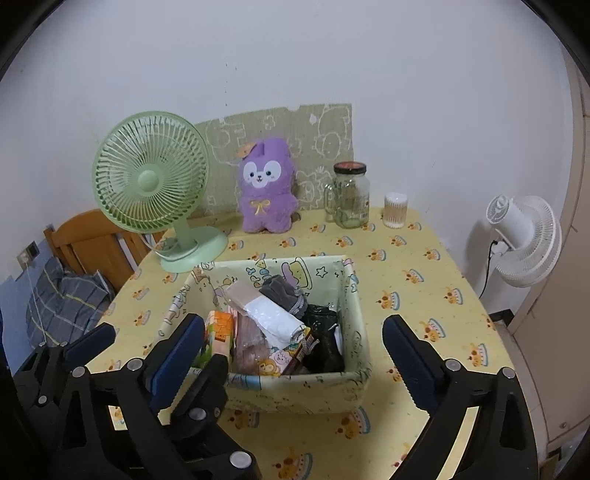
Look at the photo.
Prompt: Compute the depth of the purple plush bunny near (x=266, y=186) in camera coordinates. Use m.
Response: From where the picture was taken, the purple plush bunny near (x=266, y=186) is about 0.481 m away.

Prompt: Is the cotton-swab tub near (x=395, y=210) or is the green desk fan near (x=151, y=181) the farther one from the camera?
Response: Looking at the cotton-swab tub near (x=395, y=210) and the green desk fan near (x=151, y=181), the one further back is the cotton-swab tub.

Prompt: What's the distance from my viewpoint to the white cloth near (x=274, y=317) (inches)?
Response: The white cloth near (x=274, y=317) sits 8.4 in from the camera.

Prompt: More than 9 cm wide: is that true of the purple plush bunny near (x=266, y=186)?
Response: Yes.

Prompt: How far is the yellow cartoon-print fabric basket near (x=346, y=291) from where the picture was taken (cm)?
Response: The estimated depth of the yellow cartoon-print fabric basket near (x=346, y=291) from the camera is 23.0 cm.

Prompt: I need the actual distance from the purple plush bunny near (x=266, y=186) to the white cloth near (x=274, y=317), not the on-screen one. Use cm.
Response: Taking depth into account, the purple plush bunny near (x=266, y=186) and the white cloth near (x=274, y=317) are 34.1 cm apart.

